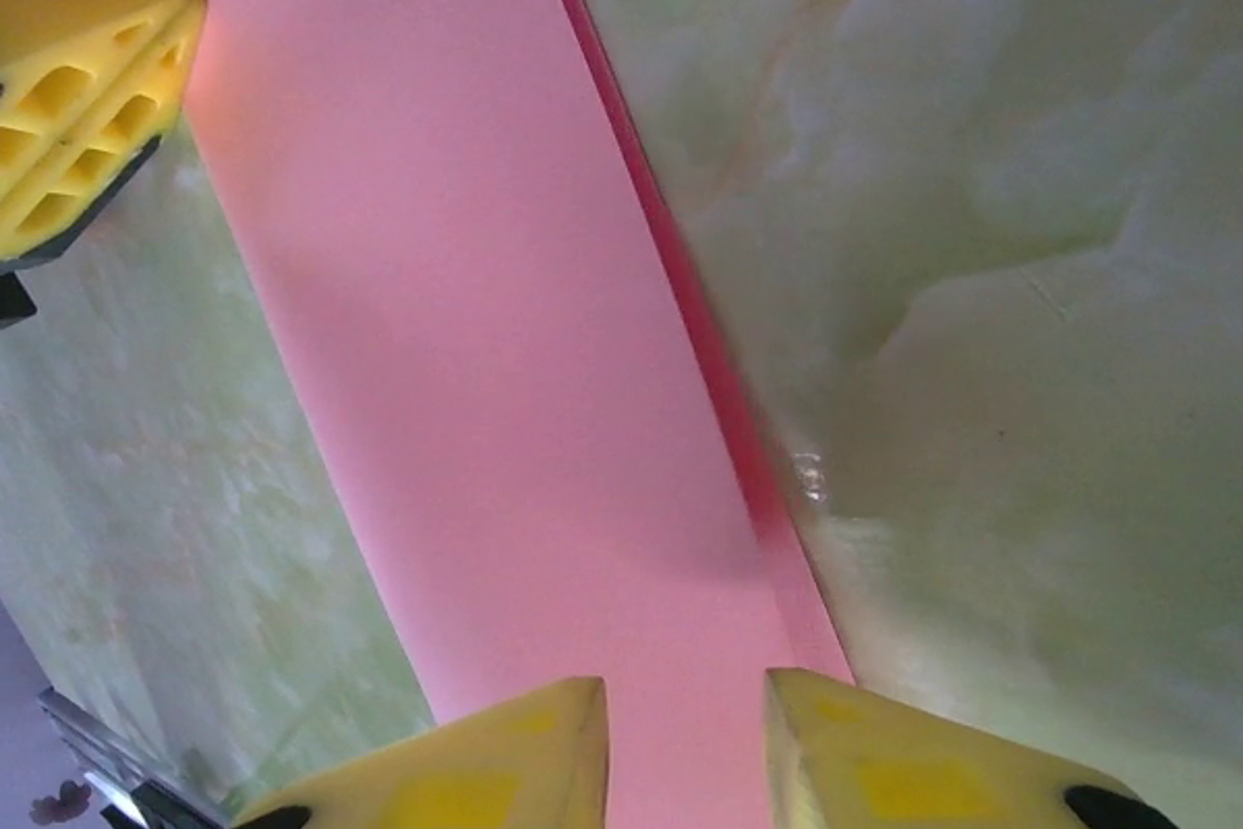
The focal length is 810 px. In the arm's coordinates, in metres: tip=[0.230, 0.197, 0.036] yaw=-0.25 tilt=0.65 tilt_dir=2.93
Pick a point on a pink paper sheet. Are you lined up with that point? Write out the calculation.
Pink paper sheet: at (402, 127)
Where the gripper would land if it went straight down: (789, 595)
Gap right in the picture ≈ -0.064 m
Gap up in the picture ≈ 0.058 m
Picture right, in the arm's axes = (cos(yaw), sin(yaw)) = (cos(-0.25), sin(-0.25)) = (0.969, -0.247)
Picture up, in the arm's axes = (-sin(yaw), cos(yaw)) = (0.247, 0.969)
Move = gap right × picture right + gap up × picture up = -0.064 × (0.969, -0.247) + 0.058 × (0.247, 0.969) = (-0.048, 0.072) m
New position = tip + move = (0.230, 0.197) + (-0.048, 0.072) = (0.182, 0.269) m
Length of the move = √((-0.048)² + 0.072²) = 0.087 m
Lined up (within 0.02 m)? 0.087 ≥ 0.02, so no
